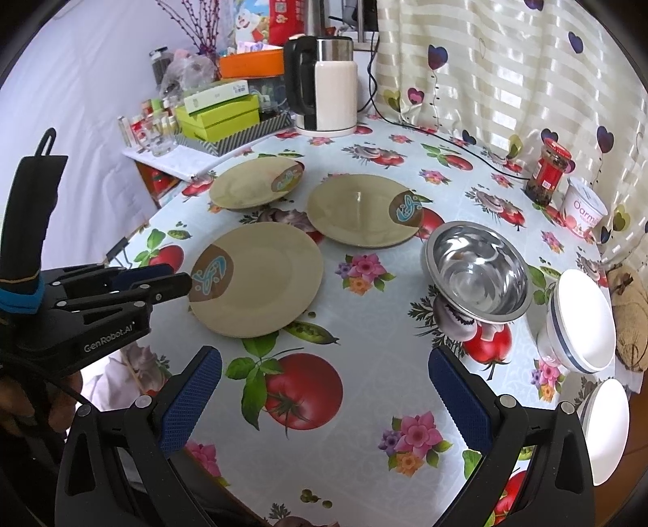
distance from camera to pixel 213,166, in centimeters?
45.8

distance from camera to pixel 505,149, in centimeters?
43.4

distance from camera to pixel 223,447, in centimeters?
15.9

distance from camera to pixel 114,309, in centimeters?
9.9

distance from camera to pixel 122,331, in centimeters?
9.4

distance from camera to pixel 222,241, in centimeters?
28.5

